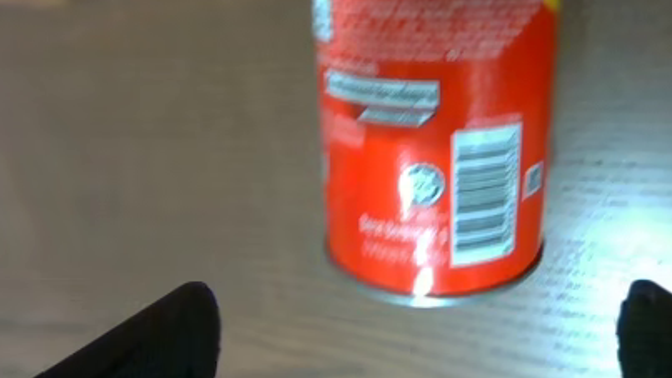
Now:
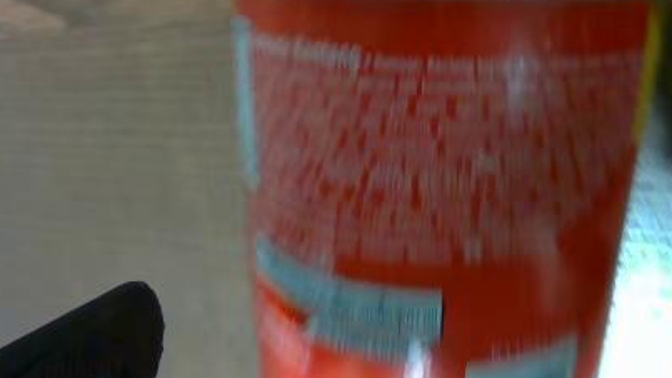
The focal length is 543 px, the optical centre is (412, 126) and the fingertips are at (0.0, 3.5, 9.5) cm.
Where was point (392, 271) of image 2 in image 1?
[410, 70]
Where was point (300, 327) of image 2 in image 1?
[357, 116]
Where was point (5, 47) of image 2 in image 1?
[120, 3]
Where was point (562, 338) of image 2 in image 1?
[512, 122]
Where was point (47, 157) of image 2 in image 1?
[150, 88]
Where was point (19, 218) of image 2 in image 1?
[127, 142]
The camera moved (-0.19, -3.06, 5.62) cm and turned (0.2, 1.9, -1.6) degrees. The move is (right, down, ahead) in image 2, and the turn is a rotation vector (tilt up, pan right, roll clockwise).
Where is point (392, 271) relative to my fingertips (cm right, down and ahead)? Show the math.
Match in image 1: (410, 70)
Lens distortion: small
With the camera's turn undone = (410, 70) rotated by (-0.2, -1.9, 1.6) degrees = (394, 72)
Shift in y = 72 - 271 = -199 px
Pixels from centre = 72 - 126 = -54 px
Depth = (focal length * move down - pixels from centre * move ahead) / shift = (543 * (-3.06) - (-54) * 5.62) / (-199) = (-1661.58 - (-303.48)) / (-199) = -1358.1 / (-199) = 6.8 cm
Right of the camera = (x - centre x) * depth / focal length = (392 - 412) * 6.8 / 543 = -0.3 cm
Down from the camera = (y - centre y) * depth / focal length = (271 - 126) * 6.8 / 543 = 1.8 cm
From the fingertips = (right, down, depth) - fingertips = (-0.3, 1.8, 6.8) - (0.0, 3.5, 9.5) = (-0.3, -1.7, -2.7) cm
Would the fingertips close on that exact spot? no
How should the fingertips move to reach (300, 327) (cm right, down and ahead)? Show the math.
Match in image 1: (357, 116)
Lens distortion: small
With the camera's turn undone = (357, 116) rotated by (-0.2, -1.9, 1.6) degrees = (339, 116)
Shift in y = 116 - 327 = -211 px
Pixels from centre = 116 - 126 = -10 px
Depth = (focal length * move down - pixels from centre * move ahead) / shift = (543 * (-3.06) - (-10) * 5.62) / (-211) = (-1661.58 - (-56.2)) / (-211) = -1605.38 / (-211) = 7.6 cm
Right of the camera = (x - centre x) * depth / focal length = (300 - 412) * 7.6 / 543 = -1.6 cm
Down from the camera = (y - centre y) * depth / focal length = (327 - 126) * 7.6 / 543 = 2.8 cm
From the fingertips = (right, down, depth) - fingertips = (-1.6, 2.8, 7.6) - (0.0, 3.5, 9.5) = (-1.6, -0.7, -1.9) cm
Would the fingertips close on that exact spot? maybe
